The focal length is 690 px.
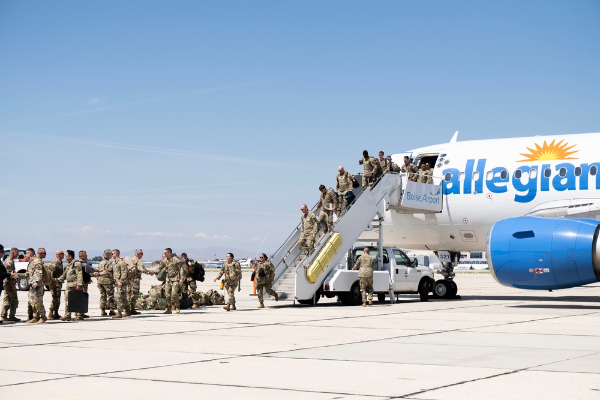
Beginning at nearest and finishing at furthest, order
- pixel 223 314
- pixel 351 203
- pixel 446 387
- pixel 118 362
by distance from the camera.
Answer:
pixel 446 387, pixel 118 362, pixel 223 314, pixel 351 203

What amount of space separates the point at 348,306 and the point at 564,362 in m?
12.5

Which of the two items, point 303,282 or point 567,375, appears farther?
point 303,282

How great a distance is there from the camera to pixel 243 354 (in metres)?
10.7

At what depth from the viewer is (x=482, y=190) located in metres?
23.6

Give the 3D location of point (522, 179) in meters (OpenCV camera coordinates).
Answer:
(7.30, -0.69, 22.75)

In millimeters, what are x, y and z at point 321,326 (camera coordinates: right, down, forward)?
(476, 2754, 15078)

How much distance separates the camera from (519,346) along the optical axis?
1152cm

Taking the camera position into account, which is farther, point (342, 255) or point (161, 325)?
point (342, 255)

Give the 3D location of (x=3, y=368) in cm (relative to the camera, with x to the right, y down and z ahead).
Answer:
(-402, 229, 940)

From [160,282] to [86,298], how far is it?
30.2 meters

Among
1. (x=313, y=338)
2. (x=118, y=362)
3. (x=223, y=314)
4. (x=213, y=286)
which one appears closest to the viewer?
(x=118, y=362)

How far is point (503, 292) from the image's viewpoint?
105 feet

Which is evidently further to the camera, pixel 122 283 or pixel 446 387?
pixel 122 283

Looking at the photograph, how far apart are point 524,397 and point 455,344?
4569 millimetres

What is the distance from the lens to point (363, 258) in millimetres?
21172

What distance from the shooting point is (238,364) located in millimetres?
9680

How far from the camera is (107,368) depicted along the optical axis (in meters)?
9.35

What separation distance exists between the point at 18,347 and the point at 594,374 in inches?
354

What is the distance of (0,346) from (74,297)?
5.08 metres

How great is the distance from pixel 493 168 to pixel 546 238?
5.27m

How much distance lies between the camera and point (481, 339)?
41.2ft

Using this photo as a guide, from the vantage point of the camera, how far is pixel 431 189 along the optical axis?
80.6 feet
